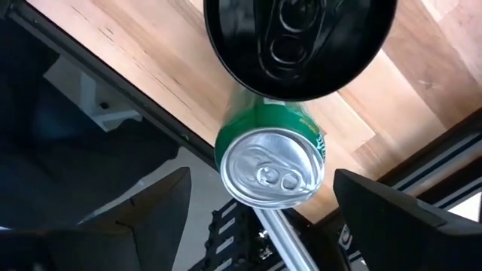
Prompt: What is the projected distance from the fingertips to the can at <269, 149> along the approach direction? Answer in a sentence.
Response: To be level with the can at <269, 149>, the gripper must still advance 23mm.

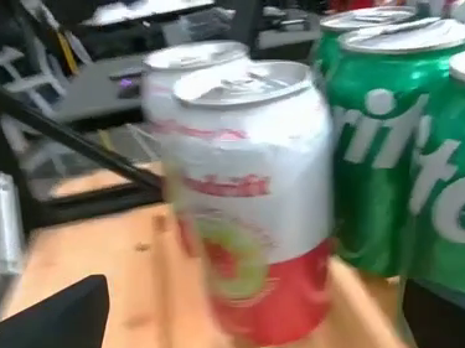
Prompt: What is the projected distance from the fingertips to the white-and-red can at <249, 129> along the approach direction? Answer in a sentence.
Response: To be level with the white-and-red can at <249, 129>, the gripper must still advance 46mm.

